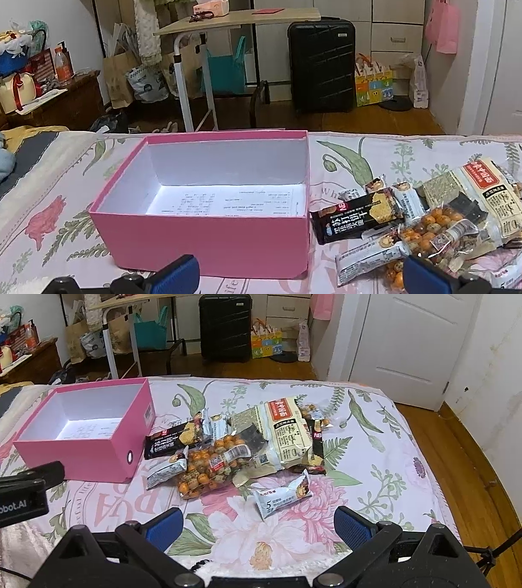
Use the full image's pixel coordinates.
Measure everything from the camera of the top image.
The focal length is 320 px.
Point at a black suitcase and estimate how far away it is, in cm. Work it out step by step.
Position in the image: (322, 65)
Endpoints: (289, 66), (355, 63)
Size in pixels = √((355 − 289)² + (66 − 63)²) = 66 px
Physical size ≈ 36.2 cm
Depth = focal length × physical size ÷ size in pixels = 320 × 36.2 ÷ 66 = 175.5 cm
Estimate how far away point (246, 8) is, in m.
1.705
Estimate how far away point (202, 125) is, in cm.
141.3
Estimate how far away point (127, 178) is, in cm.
46.2
